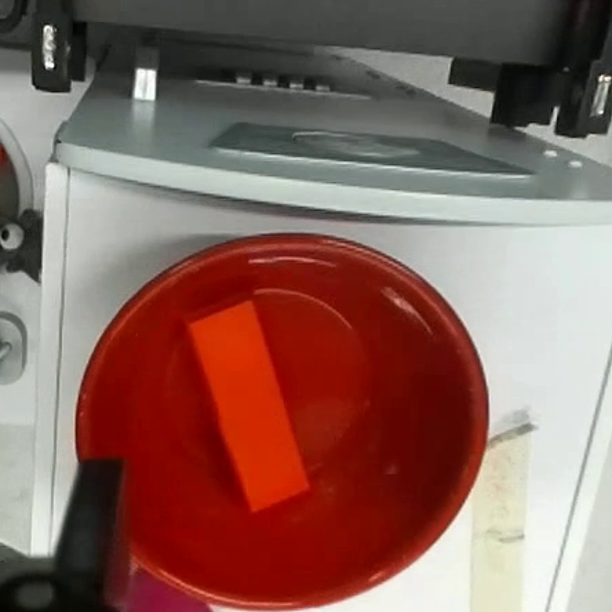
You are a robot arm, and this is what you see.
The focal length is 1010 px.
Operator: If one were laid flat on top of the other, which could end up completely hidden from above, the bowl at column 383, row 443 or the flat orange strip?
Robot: the flat orange strip
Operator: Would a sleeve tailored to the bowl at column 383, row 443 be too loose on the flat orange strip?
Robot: yes
